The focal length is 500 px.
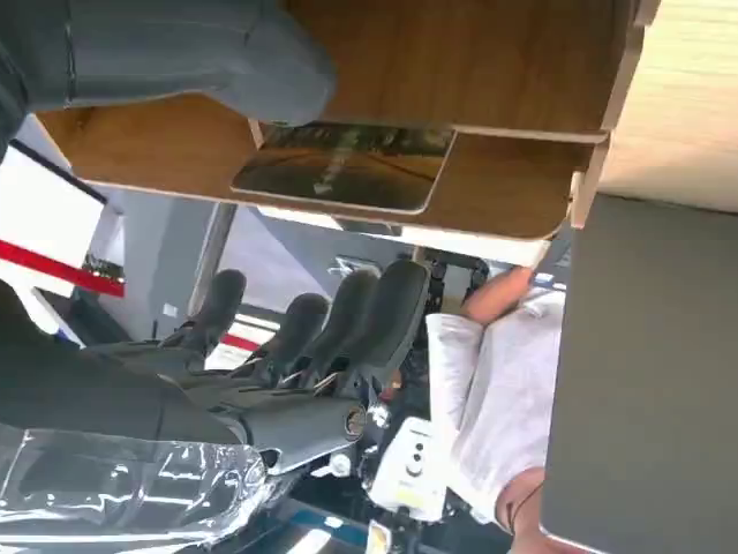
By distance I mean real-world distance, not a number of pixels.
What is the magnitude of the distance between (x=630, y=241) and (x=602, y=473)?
0.172 metres

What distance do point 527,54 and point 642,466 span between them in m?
0.247

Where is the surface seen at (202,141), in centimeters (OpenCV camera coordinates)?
(-6.5, -5.3, 19.0)

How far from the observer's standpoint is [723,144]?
1.008 feet

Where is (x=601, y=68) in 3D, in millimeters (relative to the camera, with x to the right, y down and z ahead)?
(61, -55, 138)

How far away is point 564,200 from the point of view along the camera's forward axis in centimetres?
15.8

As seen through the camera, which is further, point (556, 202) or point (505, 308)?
point (505, 308)

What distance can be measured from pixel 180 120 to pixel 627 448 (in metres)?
0.292

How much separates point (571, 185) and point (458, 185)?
0.034 m

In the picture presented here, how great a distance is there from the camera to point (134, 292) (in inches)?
51.14

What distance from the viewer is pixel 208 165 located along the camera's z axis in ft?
0.607

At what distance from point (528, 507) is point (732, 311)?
64.4 cm

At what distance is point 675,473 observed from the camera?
0.288m

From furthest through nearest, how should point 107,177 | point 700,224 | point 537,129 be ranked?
point 700,224 → point 107,177 → point 537,129

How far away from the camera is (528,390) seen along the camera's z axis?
3.169ft

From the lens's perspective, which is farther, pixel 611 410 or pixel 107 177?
pixel 611 410

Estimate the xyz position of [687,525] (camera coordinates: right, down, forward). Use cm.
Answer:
(16.4, 12.9, 27.2)

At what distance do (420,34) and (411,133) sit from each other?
0.033m

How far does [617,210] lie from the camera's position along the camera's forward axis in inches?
15.46

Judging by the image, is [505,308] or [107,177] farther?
[505,308]

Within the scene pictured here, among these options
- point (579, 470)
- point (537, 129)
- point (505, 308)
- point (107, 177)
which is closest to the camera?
point (537, 129)

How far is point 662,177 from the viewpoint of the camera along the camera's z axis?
0.359 metres

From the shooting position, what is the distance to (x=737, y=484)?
0.284 metres
